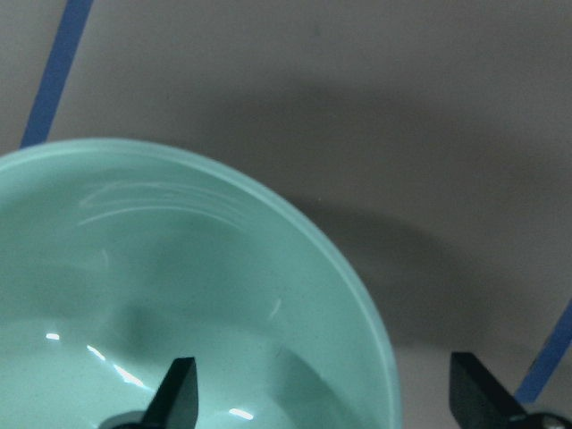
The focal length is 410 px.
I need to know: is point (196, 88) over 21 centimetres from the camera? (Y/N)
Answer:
N
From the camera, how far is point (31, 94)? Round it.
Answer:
Roughly 17 centimetres
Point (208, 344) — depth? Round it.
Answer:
Roughly 17 centimetres
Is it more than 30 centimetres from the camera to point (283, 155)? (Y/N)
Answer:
N
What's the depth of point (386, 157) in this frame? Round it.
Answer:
Roughly 16 centimetres
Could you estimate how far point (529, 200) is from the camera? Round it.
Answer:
Roughly 16 centimetres
